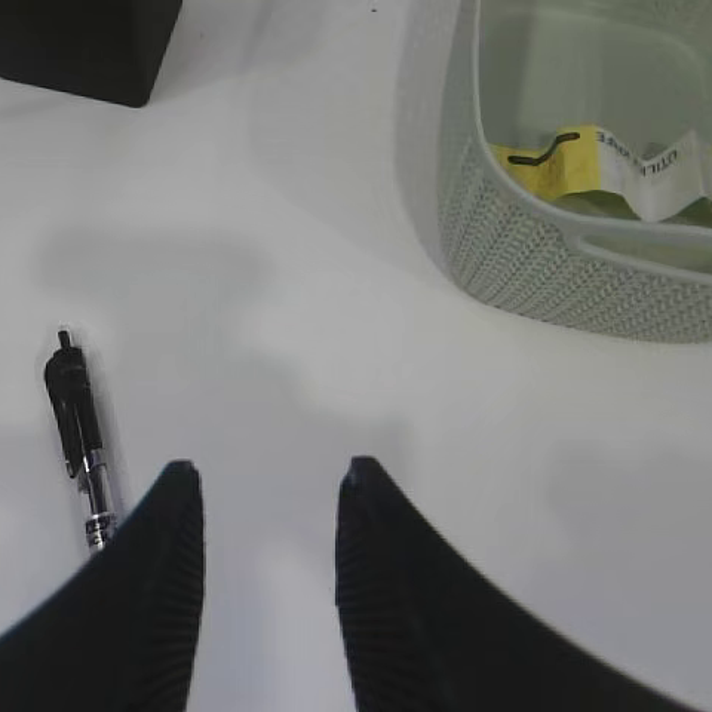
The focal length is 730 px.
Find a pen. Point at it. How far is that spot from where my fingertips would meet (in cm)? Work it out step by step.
Where the fingertips would meet: pixel (266, 481), depth: about 12.1 cm
Pen: pixel (76, 423), depth: about 27.2 cm
Ahead = object depth - fingertip depth = 27.2 - 12.1 = 15.1 cm
Right of the fingertips: about -7.2 cm
Down from the fingertips: about 1.0 cm
Total distance = sqrt(ahead^2 + right^2 + down^2) = sqrt(15.1^2 + (-7.2)^2 + 1.0^2) = 16.8 cm
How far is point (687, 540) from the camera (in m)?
0.273
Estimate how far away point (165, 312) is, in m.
0.301
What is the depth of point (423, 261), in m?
0.315
